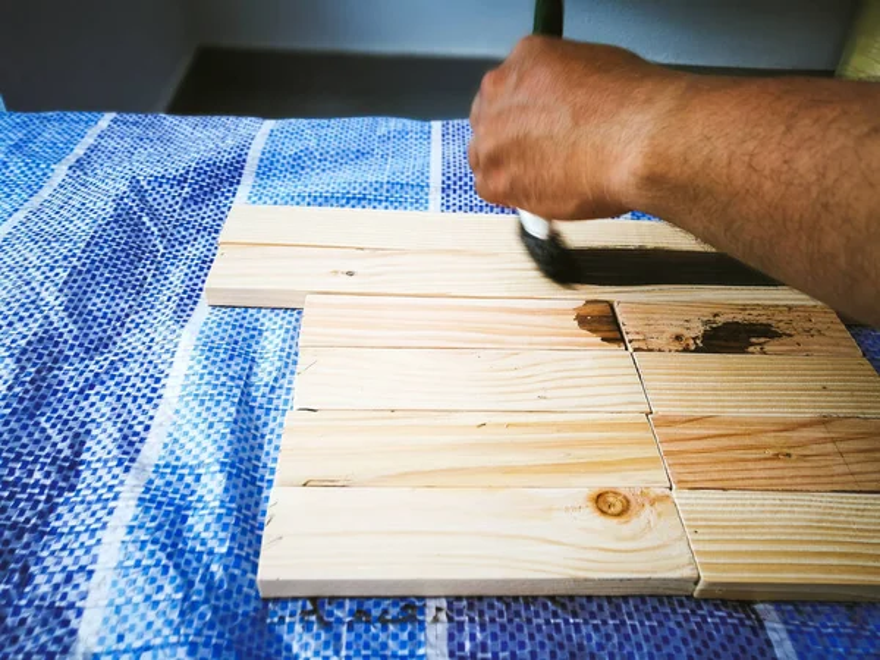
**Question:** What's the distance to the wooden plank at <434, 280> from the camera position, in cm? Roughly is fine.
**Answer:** 64

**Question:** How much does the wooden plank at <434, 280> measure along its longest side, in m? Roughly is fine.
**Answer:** 0.43

